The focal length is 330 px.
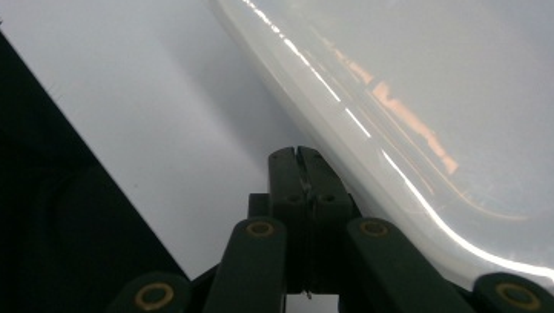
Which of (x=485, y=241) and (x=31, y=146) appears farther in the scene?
(x=31, y=146)

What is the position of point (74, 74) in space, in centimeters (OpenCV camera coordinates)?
(-9.9, -4.0, 16.0)

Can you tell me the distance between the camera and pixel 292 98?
0.147 metres

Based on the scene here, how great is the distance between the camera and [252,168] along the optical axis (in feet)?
0.490

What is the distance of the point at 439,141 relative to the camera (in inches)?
5.65

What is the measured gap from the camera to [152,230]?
154 millimetres

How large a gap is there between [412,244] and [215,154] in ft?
0.336

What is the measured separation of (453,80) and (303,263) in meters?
0.109

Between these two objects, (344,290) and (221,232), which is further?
(221,232)

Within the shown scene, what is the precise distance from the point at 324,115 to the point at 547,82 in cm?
9.0

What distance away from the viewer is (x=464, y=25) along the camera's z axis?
0.143m

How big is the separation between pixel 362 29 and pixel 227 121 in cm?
7.2

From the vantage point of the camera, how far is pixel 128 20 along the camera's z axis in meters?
0.159

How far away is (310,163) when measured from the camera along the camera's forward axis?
10.2cm

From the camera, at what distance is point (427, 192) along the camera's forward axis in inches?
5.74

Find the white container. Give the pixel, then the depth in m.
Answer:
(435, 88), 0.143 m

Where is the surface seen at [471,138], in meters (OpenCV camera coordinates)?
(0.082, -0.007, 0.142)

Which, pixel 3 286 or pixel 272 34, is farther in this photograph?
pixel 3 286
